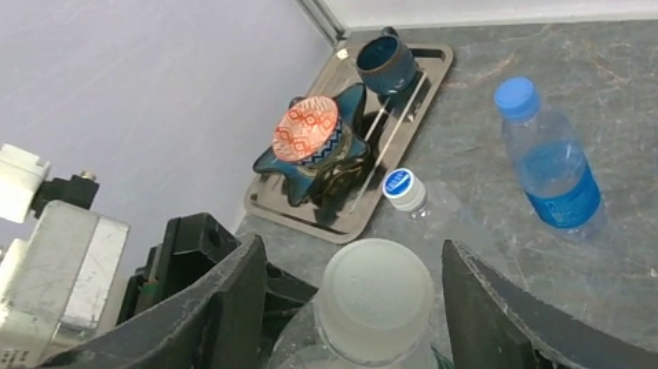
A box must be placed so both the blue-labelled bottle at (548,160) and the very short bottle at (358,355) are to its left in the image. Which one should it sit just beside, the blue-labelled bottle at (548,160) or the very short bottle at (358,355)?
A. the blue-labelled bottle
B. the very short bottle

A

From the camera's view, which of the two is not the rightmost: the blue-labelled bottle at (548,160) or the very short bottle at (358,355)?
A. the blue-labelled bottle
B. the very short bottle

B

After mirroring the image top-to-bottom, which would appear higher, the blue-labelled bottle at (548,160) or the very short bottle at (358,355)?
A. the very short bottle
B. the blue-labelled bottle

A

